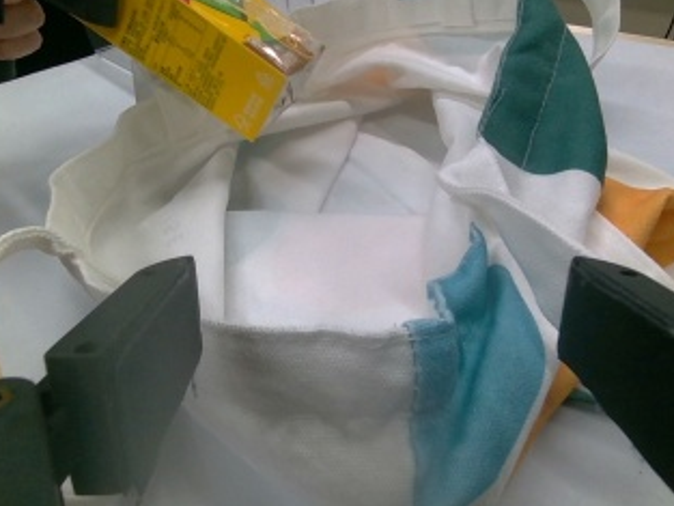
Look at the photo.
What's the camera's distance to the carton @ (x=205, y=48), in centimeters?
The carton @ (x=205, y=48) sits about 21.4 centimeters away.
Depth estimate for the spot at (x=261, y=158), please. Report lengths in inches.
11.9 inches.
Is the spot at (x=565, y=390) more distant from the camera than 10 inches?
No.
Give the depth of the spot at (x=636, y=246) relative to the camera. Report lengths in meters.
About 0.153 meters from the camera.
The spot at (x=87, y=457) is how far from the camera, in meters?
That's 0.068 meters.
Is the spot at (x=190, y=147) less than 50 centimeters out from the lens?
Yes.
